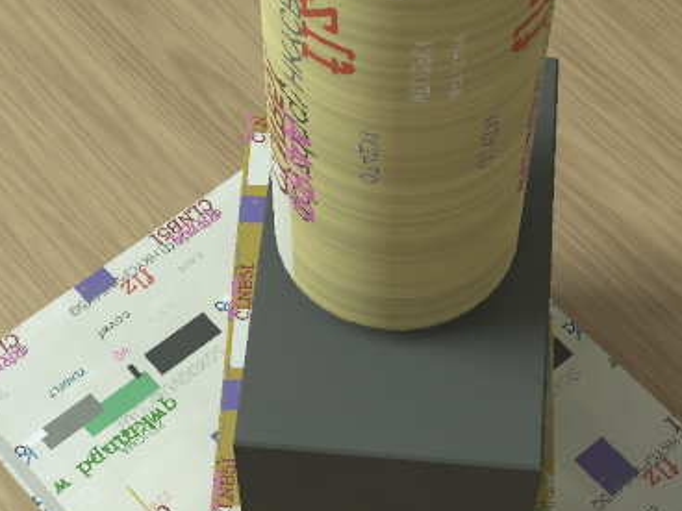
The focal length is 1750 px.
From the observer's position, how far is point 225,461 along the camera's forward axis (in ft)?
1.468

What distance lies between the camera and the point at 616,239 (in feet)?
1.933

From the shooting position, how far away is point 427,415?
0.365 meters

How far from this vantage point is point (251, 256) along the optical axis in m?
0.481

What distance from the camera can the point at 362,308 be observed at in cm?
36.5

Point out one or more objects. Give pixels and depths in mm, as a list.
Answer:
- can (406, 26): 287 mm

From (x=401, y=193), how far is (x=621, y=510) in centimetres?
20.2

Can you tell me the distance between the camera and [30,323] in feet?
1.744

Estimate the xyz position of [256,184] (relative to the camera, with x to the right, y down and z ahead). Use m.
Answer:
(-0.024, -0.020, 0.493)

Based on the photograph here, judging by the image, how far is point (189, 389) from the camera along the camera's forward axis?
1.703ft

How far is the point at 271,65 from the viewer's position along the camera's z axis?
32.2cm

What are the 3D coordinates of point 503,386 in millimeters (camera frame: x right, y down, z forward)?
(34, 28, 369)
